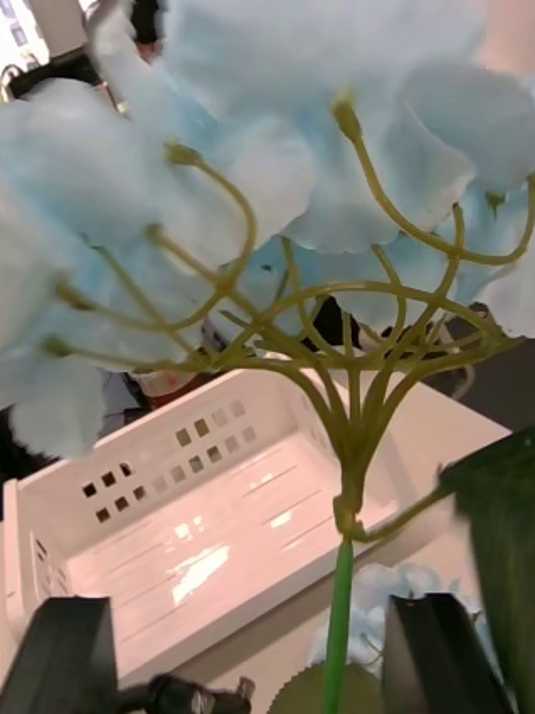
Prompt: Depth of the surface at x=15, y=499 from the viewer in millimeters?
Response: roughly 728mm

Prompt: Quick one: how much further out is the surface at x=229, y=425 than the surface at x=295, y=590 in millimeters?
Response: roughly 220mm

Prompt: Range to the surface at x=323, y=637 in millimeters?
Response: roughly 590mm

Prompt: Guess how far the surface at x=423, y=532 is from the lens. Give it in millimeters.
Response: roughly 661mm

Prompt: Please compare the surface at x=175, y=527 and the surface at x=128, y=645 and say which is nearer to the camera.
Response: the surface at x=128, y=645

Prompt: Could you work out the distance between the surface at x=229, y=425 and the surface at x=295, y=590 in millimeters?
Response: roughly 263mm

